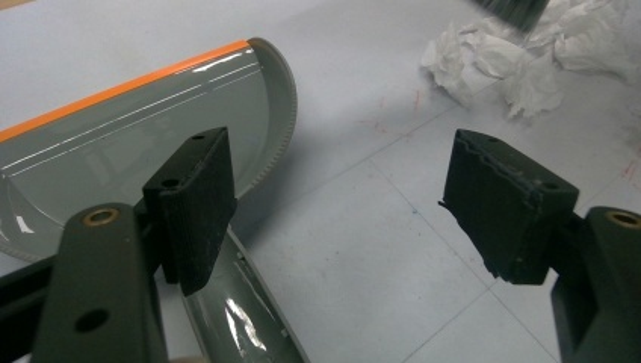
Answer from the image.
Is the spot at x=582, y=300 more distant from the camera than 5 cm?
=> yep
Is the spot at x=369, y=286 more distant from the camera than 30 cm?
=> nope
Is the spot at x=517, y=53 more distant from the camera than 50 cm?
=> nope
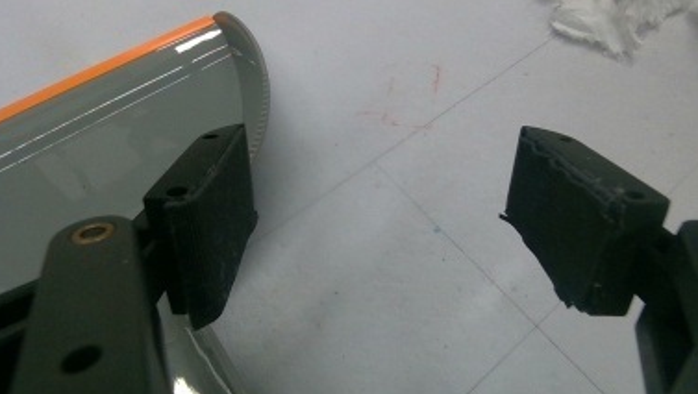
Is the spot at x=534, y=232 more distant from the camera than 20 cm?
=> nope
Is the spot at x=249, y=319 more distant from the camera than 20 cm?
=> nope
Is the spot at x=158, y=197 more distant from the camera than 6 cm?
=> yep
